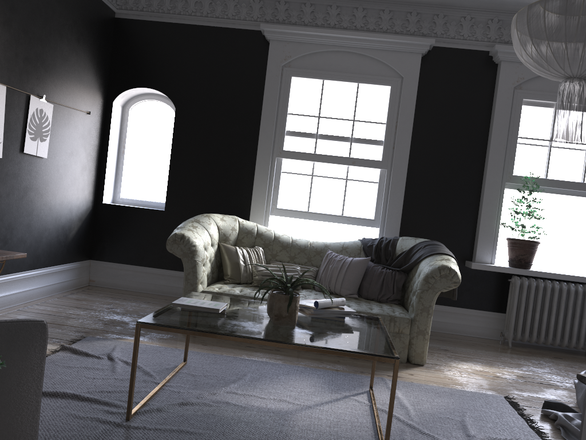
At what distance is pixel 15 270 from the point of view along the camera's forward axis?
507 centimetres

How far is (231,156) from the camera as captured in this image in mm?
6432

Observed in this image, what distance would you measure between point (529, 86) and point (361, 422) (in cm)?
471

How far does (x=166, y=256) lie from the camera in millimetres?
6540

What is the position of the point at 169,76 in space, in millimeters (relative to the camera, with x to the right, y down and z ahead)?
(-1572, -1957, 6468)

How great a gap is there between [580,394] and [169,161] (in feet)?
17.5

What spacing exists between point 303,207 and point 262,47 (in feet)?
6.76

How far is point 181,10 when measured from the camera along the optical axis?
6.38m

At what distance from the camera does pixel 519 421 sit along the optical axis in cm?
351

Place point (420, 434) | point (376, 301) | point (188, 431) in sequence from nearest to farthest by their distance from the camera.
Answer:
point (188, 431)
point (420, 434)
point (376, 301)

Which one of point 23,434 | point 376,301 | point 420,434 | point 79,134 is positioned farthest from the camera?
point 79,134

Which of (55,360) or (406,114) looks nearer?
(55,360)

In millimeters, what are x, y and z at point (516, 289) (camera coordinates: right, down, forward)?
(2561, 681, 5816)

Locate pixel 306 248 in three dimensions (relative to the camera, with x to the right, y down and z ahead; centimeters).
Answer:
(15, 21, 574)

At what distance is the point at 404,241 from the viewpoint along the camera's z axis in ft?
18.0

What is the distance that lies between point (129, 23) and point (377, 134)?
136 inches

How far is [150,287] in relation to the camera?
652 cm

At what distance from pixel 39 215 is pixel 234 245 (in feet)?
6.84

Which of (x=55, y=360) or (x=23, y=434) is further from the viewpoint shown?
(x=55, y=360)

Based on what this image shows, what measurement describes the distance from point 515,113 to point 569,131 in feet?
10.9

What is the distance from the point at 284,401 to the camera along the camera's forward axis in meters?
3.37

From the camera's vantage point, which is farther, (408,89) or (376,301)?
(408,89)

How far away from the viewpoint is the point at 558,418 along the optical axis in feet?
11.3
